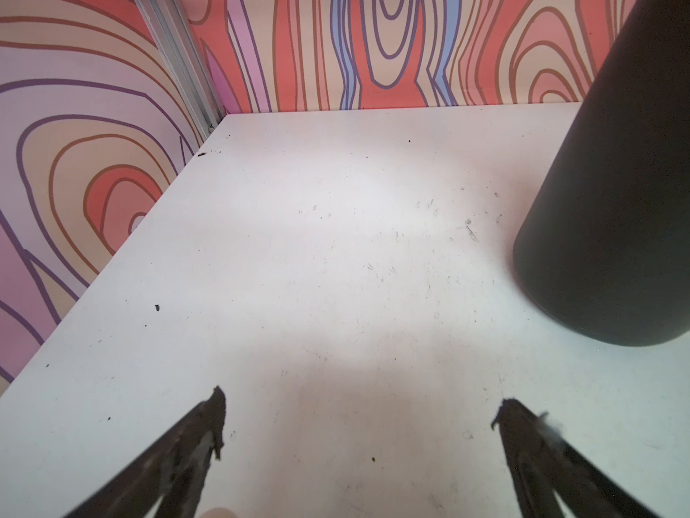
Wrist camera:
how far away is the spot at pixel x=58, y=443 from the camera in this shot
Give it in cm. 17.3cm
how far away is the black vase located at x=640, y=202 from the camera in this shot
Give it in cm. 11.3cm
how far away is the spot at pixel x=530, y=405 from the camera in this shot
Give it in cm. 15.1cm
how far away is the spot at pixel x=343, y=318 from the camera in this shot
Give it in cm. 19.7cm
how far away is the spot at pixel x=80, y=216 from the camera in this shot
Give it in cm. 28.9cm
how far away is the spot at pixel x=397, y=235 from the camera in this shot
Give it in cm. 23.7cm
